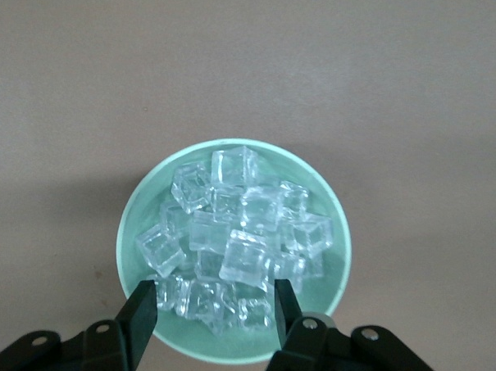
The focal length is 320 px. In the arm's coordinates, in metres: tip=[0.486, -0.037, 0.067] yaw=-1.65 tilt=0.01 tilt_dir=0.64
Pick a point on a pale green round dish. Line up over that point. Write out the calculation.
Pale green round dish: at (238, 347)
Where the gripper would land: (217, 270)
Error right in the image: about 0.012 m
Error up in the image: about -0.047 m
Image right, in the arm's axes = (cos(yaw), sin(yaw)) = (cos(-1.65), sin(-1.65)) = (-0.079, -0.997)
Image up, in the arm's axes = (-sin(yaw), cos(yaw)) = (0.997, -0.079)
Move = error right * image right + error up * image up = 0.012 * (-0.079, -0.997) + (-0.047) * (0.997, -0.079) = (-0.048, -0.008) m
Goal = tip + move = (0.486, -0.037) + (-0.048, -0.008) = (0.438, -0.045) m
Length of the move = sqrt((-0.048)^2 + (-0.008)^2) = 0.049 m
Lined up already (within 0.02 m)? 0.049 >= 0.02, so no
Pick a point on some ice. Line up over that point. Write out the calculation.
Ice: at (190, 185)
Where the gripper would land: (217, 270)
Error right in the image: about -0.015 m
Error up in the image: about 0.053 m
Image right, in the arm's axes = (cos(yaw), sin(yaw)) = (cos(-1.65), sin(-1.65)) = (-0.079, -0.997)
Image up, in the arm's axes = (-sin(yaw), cos(yaw)) = (0.997, -0.079)
Move = error right * image right + error up * image up = -0.015 * (-0.079, -0.997) + 0.053 * (0.997, -0.079) = (0.054, 0.011) m
Goal = tip + move = (0.486, -0.037) + (0.054, 0.011) = (0.540, -0.026) m
Length of the move = sqrt(0.054^2 + 0.011^2) = 0.055 m
Lined up already (within 0.02 m)? 0.055 >= 0.02, so no
